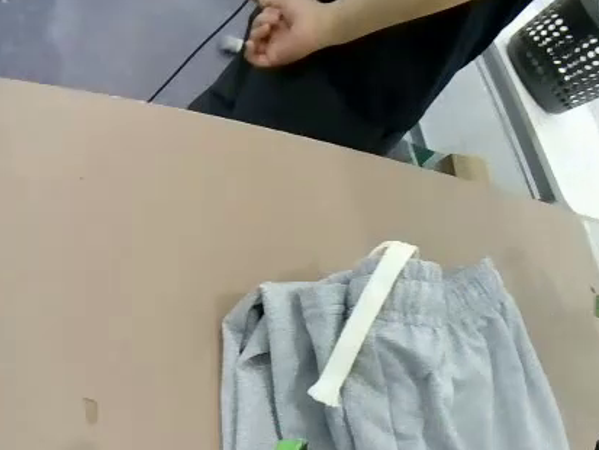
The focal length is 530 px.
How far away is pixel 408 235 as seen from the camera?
45.0cm

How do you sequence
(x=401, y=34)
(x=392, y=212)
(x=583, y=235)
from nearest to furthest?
(x=392, y=212)
(x=401, y=34)
(x=583, y=235)

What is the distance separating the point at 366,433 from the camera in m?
0.255

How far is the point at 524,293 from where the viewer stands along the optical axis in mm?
549

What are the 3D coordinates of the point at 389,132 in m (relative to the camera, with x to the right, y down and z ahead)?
(0.111, -0.117, 0.650)

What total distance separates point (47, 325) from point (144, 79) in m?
1.393

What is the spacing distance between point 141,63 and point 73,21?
0.258m

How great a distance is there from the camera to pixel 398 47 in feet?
1.869

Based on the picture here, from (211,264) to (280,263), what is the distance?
5.3 centimetres

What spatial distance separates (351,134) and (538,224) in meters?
0.279

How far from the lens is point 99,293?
0.854ft

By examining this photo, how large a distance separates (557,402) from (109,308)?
481 millimetres

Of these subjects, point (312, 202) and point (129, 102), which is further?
point (312, 202)

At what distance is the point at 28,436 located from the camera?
0.207 metres

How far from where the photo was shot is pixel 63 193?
0.886ft

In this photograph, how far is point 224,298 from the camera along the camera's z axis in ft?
1.013

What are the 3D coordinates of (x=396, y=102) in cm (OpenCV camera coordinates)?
(11.4, -14.9, 61.5)

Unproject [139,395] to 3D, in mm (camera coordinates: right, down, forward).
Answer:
(-83, 85, 250)

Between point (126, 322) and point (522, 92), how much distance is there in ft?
2.801

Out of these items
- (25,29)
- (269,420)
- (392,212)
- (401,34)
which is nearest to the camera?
(269,420)

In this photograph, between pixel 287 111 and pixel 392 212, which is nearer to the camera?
pixel 392 212

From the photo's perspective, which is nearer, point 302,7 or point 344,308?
point 344,308

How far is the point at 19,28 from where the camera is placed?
4.179 feet
